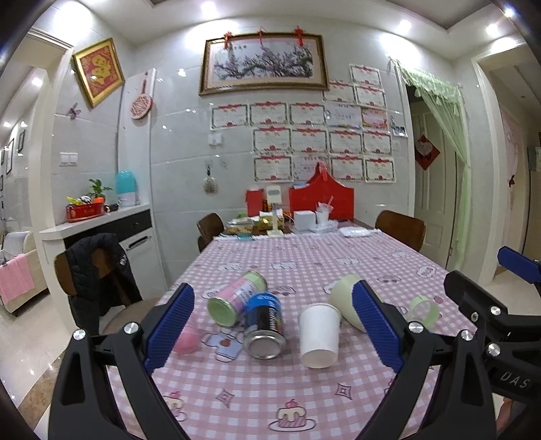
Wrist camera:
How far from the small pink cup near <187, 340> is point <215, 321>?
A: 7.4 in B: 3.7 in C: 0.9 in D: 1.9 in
B: 3.7 in
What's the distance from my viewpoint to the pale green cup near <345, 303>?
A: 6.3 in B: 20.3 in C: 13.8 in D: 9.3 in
C: 13.8 in
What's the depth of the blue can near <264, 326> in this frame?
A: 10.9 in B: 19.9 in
A: 10.9 in
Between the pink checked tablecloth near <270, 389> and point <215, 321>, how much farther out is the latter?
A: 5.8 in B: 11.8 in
A: 5.8 in
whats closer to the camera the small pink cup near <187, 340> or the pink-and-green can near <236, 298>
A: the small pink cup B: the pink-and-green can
A: the small pink cup
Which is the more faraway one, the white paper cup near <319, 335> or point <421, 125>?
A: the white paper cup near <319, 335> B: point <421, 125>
B: point <421, 125>
